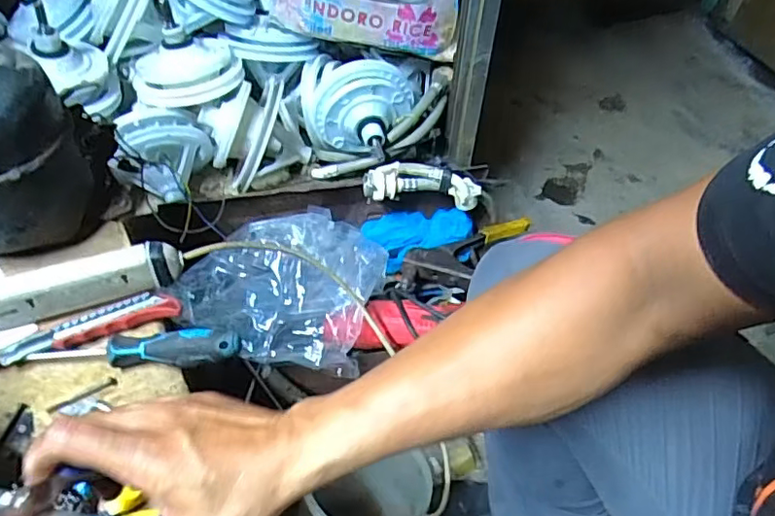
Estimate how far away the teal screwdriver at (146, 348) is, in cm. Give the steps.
Edge pixels: (32, 360), (240, 340)
Physical span across the view ≈ 18.6 cm
Apparent span = √((240 - 32)² + (360 - 340)²) = 209 px
Focal length ≈ 590 px
Distance = focal length × physical span / apparent span = 590 × 18.6 / 209 = 52.5 cm
